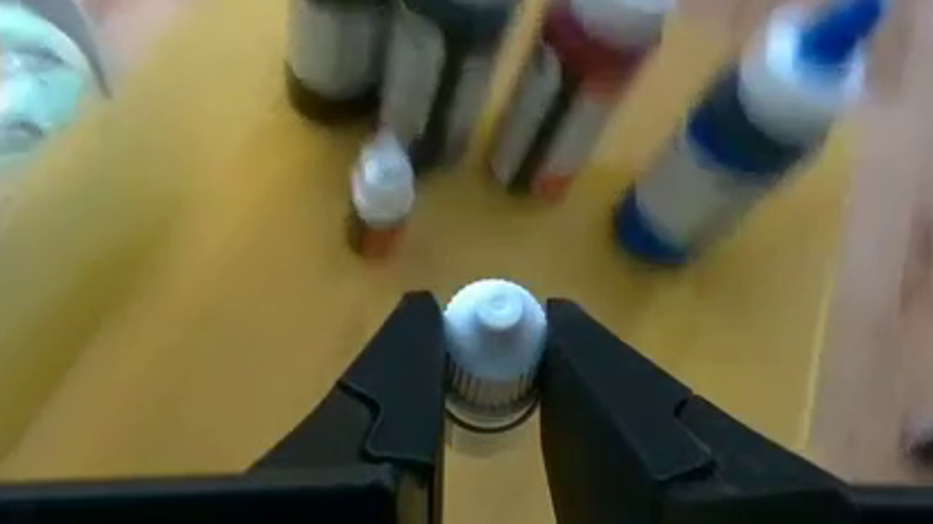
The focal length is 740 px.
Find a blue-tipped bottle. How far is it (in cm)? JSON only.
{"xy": [768, 110], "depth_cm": 18.8}
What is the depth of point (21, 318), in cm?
19.3
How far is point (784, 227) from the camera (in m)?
0.281
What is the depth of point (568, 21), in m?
0.198
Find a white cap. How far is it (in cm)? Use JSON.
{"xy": [496, 327], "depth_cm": 9.2}
